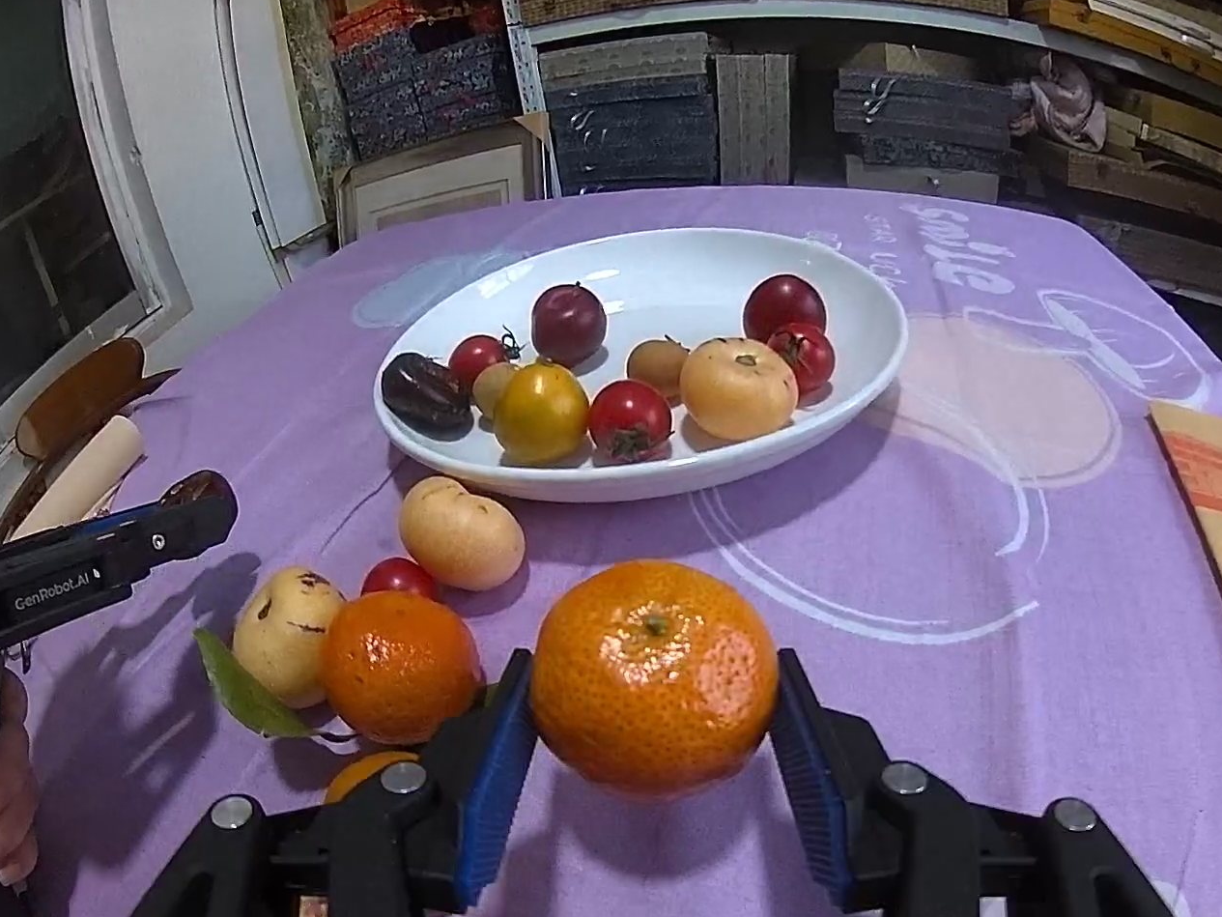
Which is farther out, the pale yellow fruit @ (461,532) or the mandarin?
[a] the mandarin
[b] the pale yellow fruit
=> [b] the pale yellow fruit
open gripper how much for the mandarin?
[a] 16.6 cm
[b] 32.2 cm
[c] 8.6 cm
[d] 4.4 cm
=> [d] 4.4 cm
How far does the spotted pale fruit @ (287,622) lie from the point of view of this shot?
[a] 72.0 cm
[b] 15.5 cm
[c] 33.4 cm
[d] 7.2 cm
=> [b] 15.5 cm
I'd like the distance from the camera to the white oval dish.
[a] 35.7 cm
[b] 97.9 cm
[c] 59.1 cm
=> [a] 35.7 cm
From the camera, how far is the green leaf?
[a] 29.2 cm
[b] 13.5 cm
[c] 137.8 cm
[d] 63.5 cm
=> [b] 13.5 cm
